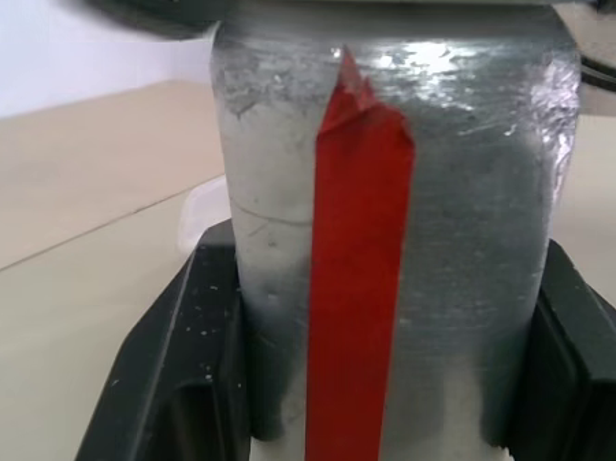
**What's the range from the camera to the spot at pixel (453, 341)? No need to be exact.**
I'd estimate 6 cm.

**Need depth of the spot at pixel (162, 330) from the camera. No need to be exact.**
7 cm.

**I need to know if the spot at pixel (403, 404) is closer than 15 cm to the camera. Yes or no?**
Yes.

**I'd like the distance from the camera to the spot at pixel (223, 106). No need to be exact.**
6 cm, roughly.

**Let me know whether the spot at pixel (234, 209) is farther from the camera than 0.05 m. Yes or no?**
Yes.

